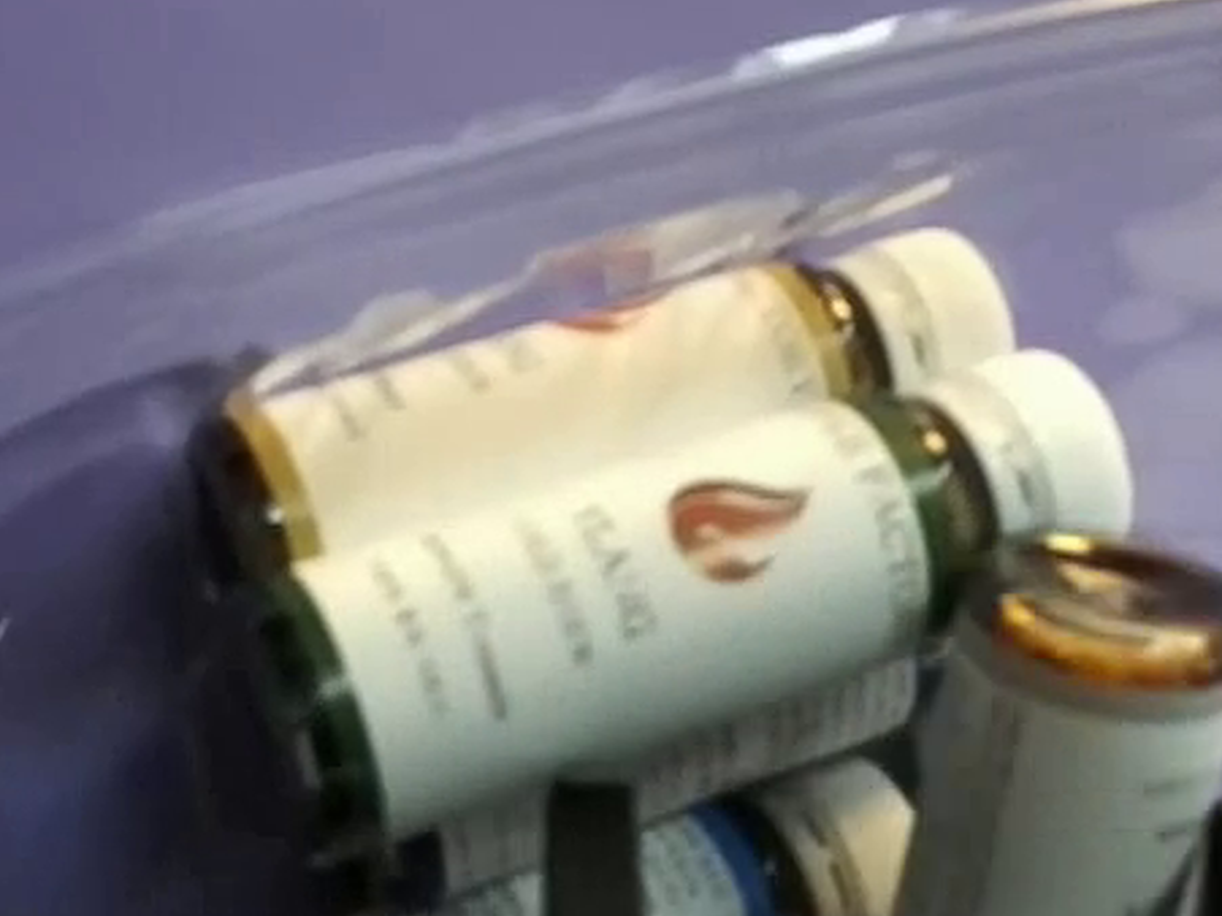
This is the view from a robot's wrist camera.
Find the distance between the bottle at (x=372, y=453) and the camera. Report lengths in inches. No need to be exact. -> 7 in
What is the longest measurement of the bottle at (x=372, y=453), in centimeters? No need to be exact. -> 8 cm
